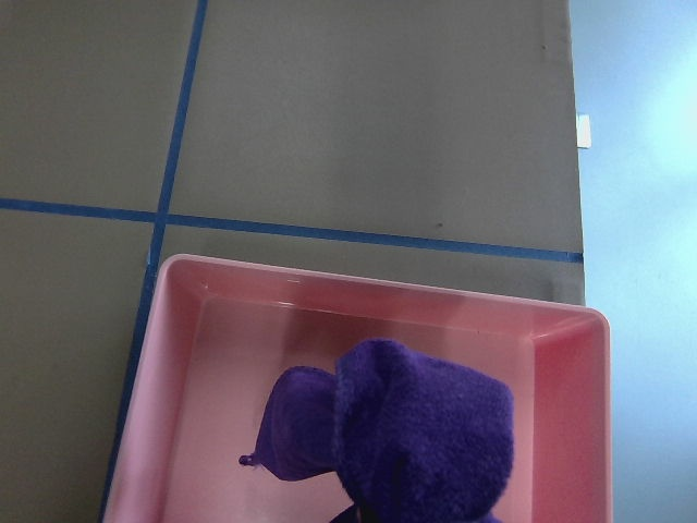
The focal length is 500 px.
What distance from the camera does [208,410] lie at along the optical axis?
0.42 meters

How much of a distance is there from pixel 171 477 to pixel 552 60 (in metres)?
0.55

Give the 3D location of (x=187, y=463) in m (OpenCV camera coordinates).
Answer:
(-0.131, 0.165, 0.407)

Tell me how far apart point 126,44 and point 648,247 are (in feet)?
3.62

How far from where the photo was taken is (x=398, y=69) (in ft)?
1.72

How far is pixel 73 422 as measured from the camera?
41.0 centimetres

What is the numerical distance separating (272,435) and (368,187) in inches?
10.22

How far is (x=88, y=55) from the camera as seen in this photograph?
496 mm

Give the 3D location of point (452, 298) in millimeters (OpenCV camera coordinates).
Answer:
(77, 29, 376)

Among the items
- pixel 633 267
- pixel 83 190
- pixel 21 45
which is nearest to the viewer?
pixel 83 190

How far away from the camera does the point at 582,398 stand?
1.254ft

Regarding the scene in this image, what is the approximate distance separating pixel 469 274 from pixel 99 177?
1.166 feet

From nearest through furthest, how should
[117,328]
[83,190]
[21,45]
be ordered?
[117,328], [83,190], [21,45]

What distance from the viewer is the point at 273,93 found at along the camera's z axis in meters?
0.50

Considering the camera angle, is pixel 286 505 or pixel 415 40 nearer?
pixel 286 505

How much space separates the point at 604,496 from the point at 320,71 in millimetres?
443

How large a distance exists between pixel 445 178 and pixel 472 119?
7.3cm

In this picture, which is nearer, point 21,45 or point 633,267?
point 21,45

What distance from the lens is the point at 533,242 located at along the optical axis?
48.6cm

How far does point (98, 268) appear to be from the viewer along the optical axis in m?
0.44

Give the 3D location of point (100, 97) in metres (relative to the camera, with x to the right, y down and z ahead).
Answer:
(-0.240, -0.157, 0.485)

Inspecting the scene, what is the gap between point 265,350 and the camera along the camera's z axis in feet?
1.43

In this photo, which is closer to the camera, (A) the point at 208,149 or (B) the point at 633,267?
(A) the point at 208,149
